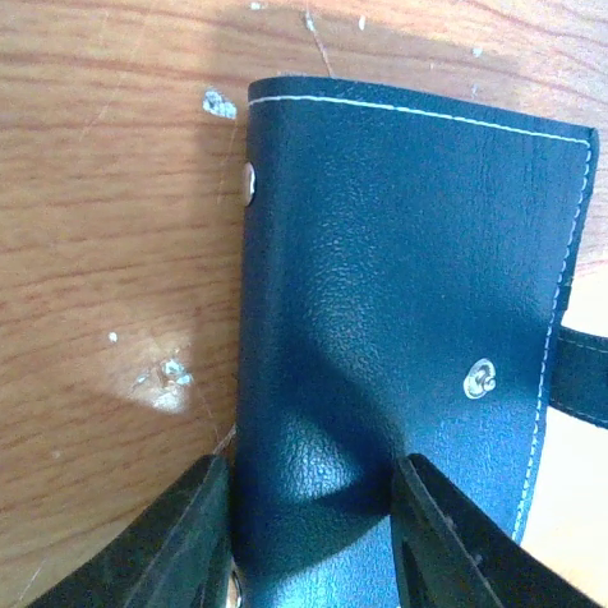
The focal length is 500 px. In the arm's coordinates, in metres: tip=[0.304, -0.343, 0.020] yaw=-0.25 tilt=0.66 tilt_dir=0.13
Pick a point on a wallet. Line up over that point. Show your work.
Wallet: pixel (415, 219)
Spot straight below the gripper: (309, 485)
Error right in the image ≈ 0.014 m
Error up in the image ≈ 0.050 m
Image right, in the arm's axes = (cos(yaw), sin(yaw)) = (cos(-0.25), sin(-0.25)) = (0.969, -0.247)
Image up, in the arm's axes = (-sin(yaw), cos(yaw)) = (0.247, 0.969)
Move = error right × image right + error up × image up = 0.014 × (0.969, -0.247) + 0.050 × (0.247, 0.969) = (0.026, 0.045) m
Target = tip + move = (0.304, -0.343) + (0.026, 0.045) = (0.330, -0.298) m
Length of the move = √(0.026² + 0.045²) = 0.052 m
Already lined up (within 0.02 m)? 0.052 ≥ 0.02, so no
